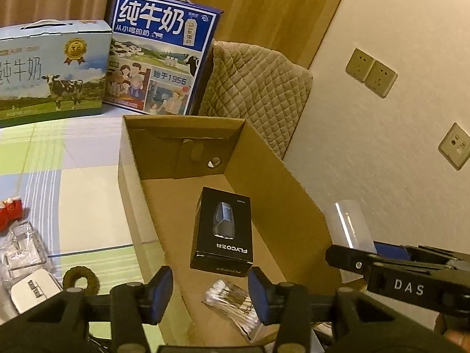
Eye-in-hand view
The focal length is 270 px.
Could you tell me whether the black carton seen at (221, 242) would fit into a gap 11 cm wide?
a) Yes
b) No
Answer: a
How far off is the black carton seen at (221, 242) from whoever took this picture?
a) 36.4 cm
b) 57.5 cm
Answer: a
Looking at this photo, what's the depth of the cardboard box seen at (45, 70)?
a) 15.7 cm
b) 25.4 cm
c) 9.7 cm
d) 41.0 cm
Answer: d
